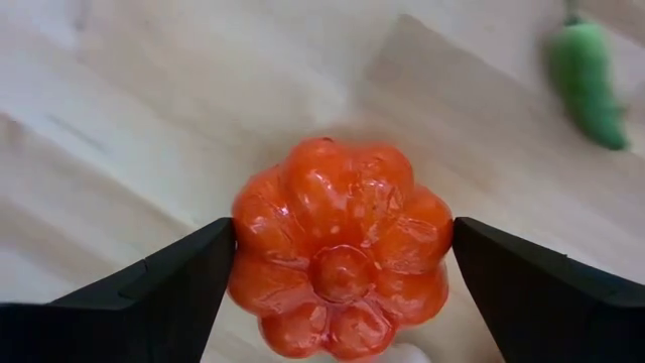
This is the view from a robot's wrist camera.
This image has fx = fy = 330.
Tell me how far the end effector's fingertips are from the orange pumpkin. Use cm.
1.5 cm
